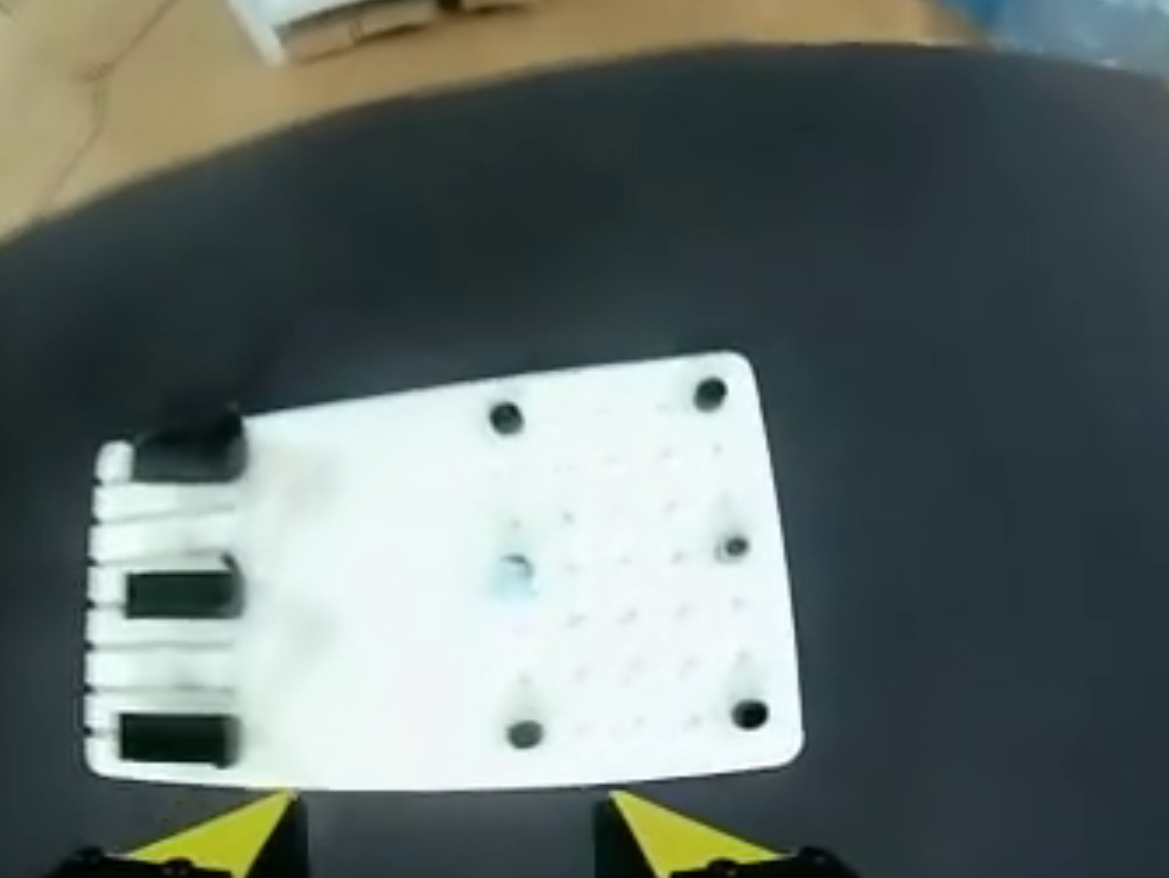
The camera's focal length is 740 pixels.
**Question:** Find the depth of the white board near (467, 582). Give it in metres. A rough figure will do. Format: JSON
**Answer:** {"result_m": 0.28}

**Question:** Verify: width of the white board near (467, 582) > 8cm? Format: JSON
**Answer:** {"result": true}

